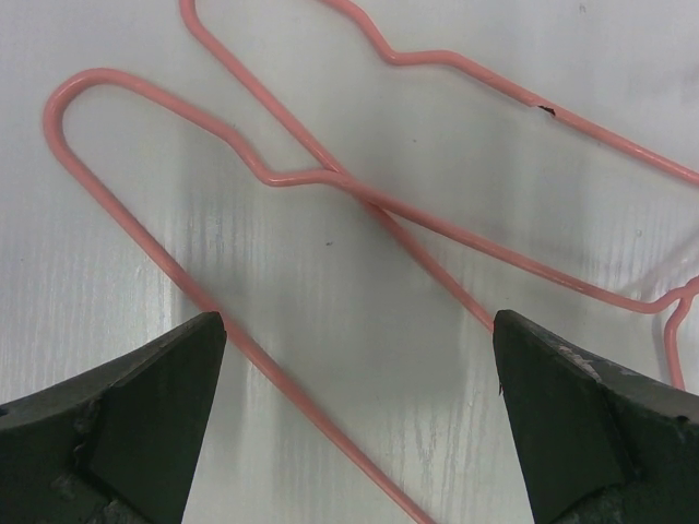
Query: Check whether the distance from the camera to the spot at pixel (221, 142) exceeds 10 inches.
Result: No.
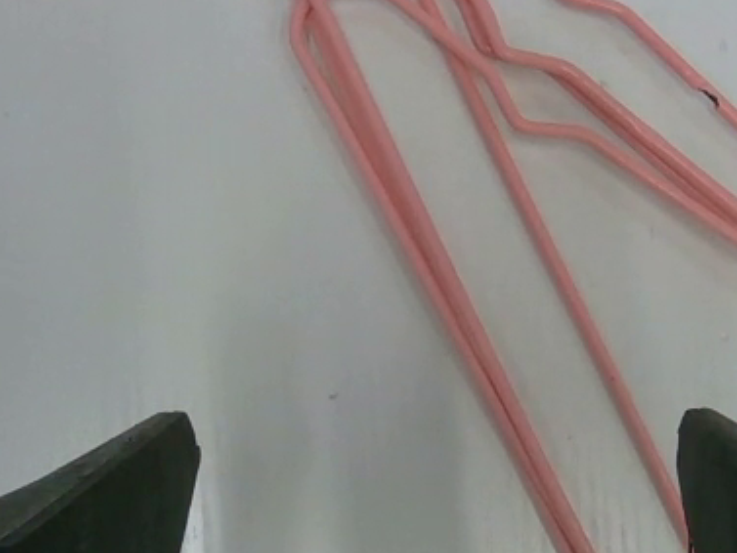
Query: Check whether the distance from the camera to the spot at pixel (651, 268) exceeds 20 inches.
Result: No.
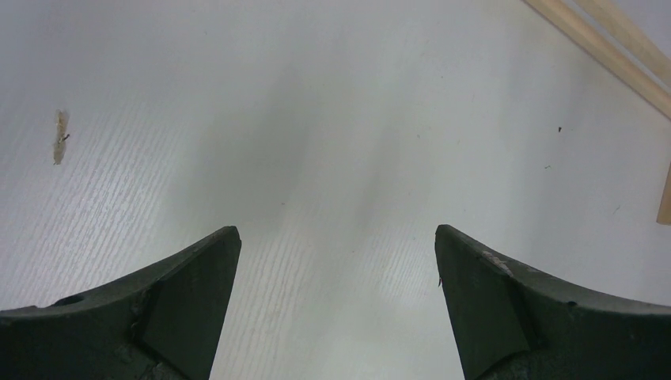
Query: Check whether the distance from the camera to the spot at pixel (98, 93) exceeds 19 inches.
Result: No.
